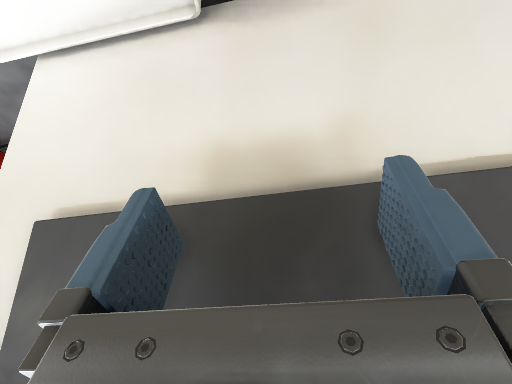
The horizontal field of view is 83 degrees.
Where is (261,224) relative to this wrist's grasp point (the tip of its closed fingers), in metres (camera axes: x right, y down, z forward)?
(-0.003, 0.012, 0.033)

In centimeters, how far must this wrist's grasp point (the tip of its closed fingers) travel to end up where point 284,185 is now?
5.6

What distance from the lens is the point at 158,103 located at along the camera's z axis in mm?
233

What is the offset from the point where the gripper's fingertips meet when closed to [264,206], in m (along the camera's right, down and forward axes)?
(-0.001, 0.002, 0.036)

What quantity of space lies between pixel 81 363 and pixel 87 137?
21.4cm

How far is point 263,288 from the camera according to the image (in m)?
0.151

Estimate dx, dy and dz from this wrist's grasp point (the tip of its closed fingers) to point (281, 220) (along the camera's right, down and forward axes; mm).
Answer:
(8, 10, 31)

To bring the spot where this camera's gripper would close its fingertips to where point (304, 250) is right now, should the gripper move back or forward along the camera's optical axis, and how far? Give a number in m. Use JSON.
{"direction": "forward", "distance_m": 0.023}

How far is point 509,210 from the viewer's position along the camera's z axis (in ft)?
0.464

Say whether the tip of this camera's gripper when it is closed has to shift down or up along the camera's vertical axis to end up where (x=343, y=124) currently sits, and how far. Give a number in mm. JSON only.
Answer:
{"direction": "up", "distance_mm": 51}

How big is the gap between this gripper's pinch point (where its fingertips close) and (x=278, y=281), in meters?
0.045

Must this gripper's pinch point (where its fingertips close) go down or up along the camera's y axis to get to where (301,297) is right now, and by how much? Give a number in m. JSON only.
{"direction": "down", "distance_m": 0.046}

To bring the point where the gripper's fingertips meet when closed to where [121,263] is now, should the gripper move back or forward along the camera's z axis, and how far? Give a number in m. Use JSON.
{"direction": "back", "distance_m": 0.033}

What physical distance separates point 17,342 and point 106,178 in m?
0.111

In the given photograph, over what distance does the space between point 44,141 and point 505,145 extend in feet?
1.081

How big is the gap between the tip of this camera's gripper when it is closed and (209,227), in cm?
5.3

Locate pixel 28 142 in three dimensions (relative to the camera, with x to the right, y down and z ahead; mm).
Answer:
(-193, -42, 246)

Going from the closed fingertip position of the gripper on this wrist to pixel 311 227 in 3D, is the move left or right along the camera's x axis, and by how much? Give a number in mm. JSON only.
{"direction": "right", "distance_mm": 24}

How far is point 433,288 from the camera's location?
79 millimetres

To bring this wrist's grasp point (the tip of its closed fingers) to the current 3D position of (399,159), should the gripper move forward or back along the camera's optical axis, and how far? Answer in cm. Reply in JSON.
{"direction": "back", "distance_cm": 2.4}
